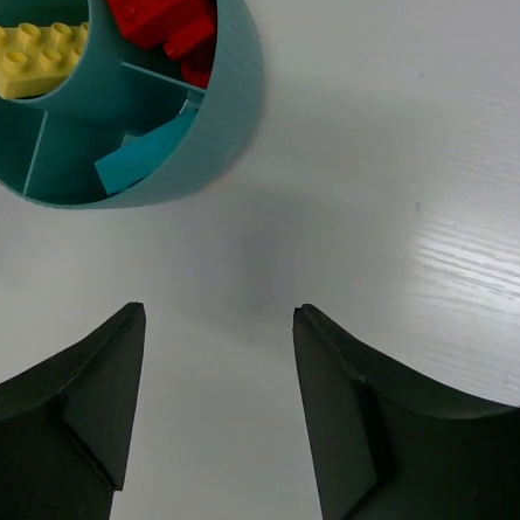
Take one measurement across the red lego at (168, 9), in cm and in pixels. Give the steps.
Physical size ≈ 3.9 cm
Endpoints: (111, 9), (210, 9)
Apparent size = 210 - 111 = 99 px
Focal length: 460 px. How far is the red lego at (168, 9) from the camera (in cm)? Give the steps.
Distance = focal length · physical size / apparent size = 460 · 3.9 / 99 = 18.1 cm
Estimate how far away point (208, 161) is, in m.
0.230
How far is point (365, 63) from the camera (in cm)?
25.2
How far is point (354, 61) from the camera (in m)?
0.254
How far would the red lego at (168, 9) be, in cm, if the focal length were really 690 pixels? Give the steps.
Distance = focal length · physical size / apparent size = 690 · 3.9 / 99 = 27.2 cm
